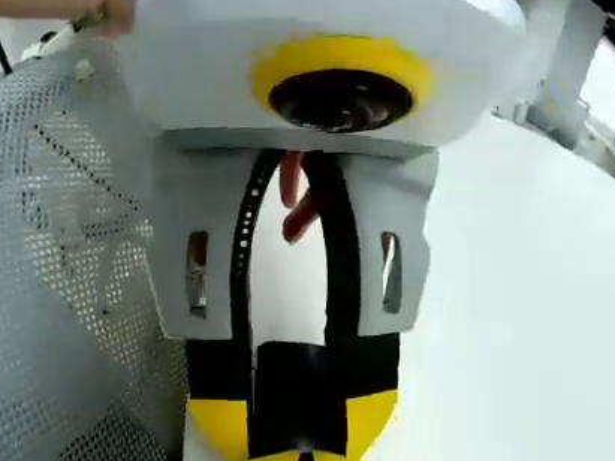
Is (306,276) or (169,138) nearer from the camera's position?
(169,138)

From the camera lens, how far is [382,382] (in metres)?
0.110

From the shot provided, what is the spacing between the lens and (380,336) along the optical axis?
0.354 ft

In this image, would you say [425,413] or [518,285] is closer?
[425,413]

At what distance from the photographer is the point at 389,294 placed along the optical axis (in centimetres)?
10.8

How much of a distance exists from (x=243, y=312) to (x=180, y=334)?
2.4 cm

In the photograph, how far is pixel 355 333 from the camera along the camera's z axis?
107mm

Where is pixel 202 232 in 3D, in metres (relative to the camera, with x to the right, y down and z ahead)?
(-0.032, 0.000, 0.093)

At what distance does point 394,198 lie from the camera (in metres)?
0.095

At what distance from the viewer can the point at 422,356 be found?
0.167 metres

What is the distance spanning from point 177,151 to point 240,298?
0.052m

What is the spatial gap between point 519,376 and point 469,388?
0.047 metres

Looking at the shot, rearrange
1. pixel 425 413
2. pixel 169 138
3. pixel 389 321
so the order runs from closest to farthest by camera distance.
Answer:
pixel 169 138, pixel 389 321, pixel 425 413

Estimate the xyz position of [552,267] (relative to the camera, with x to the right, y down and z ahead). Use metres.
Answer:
(0.250, 0.022, 0.250)

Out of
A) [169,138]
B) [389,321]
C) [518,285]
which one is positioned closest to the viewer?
[169,138]

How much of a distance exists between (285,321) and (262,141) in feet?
0.402

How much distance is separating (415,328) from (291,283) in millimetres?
83

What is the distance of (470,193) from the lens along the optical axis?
0.318 metres

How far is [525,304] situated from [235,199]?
0.784 ft

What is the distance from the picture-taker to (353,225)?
0.097 m

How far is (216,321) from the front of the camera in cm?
9.7

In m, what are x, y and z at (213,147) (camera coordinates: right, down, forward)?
(-0.025, -0.023, 0.081)

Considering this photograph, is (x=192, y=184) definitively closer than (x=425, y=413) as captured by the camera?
Yes
